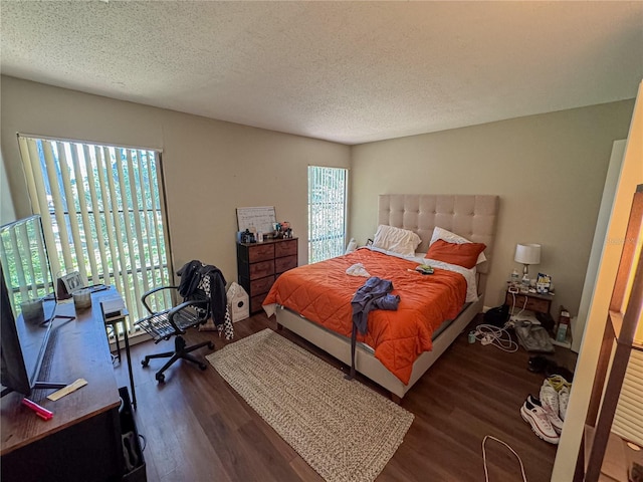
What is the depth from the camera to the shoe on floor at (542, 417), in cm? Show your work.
Edge pixels: (524, 401), (557, 444)
Physical span parallel to the image plane ≈ 38.3 cm
Apparent span = √((557 - 524)² + (444 - 401)²) = 54 px
Focal length ≈ 250 px
Distance from the camera = focal length · physical span / apparent span = 250 · 38.3 / 54 = 177.3 cm
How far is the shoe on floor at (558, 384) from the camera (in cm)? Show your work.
Edge pixels: (549, 376), (568, 390)
Physical span parallel to the image plane ≈ 19.7 cm
Apparent span = √((568 - 549)² + (390 - 376)²) = 24 px
Distance from the camera = focal length · physical span / apparent span = 250 · 19.7 / 24 = 205.2 cm
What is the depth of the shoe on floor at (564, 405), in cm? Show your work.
Edge pixels: (566, 387), (561, 419)
Physical span parallel to the image plane ≈ 23.8 cm
Apparent span = √((566 - 561)² + (419 - 387)²) = 32 px
Distance from the camera = focal length · physical span / apparent span = 250 · 23.8 / 32 = 185.9 cm
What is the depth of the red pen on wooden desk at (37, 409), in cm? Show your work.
Edge pixels: (22, 400), (52, 418)
Physical span parallel to the image plane ≈ 13.3 cm
Apparent span = √((52 - 22)² + (418 - 400)²) = 35 px
Distance from the camera = focal length · physical span / apparent span = 250 · 13.3 / 35 = 95.0 cm
